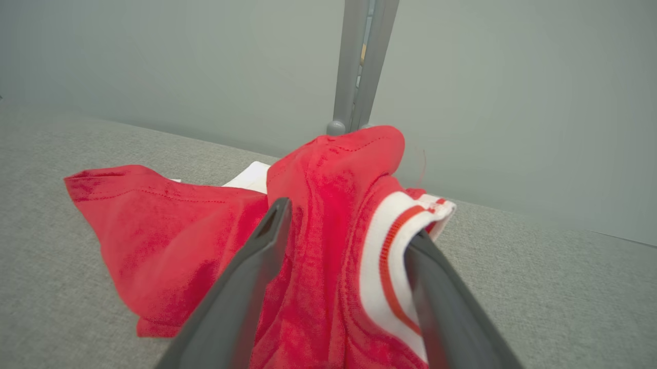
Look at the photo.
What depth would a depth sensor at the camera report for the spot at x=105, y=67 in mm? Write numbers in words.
five hundred sixteen millimetres
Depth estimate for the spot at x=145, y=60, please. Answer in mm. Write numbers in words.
four hundred ninety-one millimetres
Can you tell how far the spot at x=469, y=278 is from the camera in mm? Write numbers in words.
two hundred one millimetres
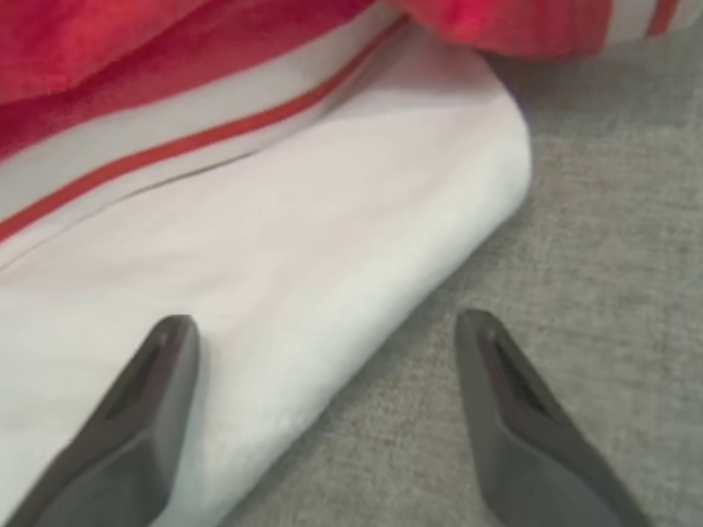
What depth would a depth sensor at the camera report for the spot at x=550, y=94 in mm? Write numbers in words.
one hundred thirty-nine millimetres
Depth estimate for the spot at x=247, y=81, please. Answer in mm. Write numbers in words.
one hundred twenty-nine millimetres
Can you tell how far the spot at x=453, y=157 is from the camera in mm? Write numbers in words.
one hundred seventeen millimetres
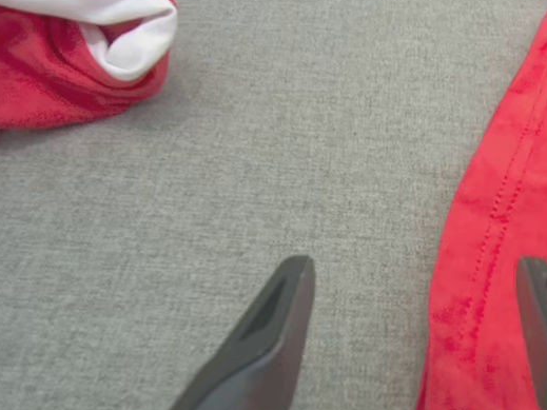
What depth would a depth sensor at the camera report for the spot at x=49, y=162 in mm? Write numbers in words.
one hundred ninety millimetres
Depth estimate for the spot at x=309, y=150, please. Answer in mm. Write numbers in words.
one hundred eighty-one millimetres
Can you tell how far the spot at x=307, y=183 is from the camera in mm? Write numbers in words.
one hundred seventy millimetres
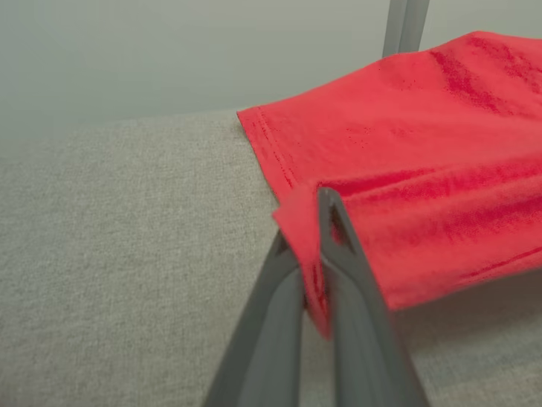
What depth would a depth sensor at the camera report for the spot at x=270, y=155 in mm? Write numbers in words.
two hundred thirty-five millimetres
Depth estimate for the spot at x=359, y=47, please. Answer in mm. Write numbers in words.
five hundred seventy-two millimetres
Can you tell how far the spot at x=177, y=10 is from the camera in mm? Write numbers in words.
four hundred ninety millimetres
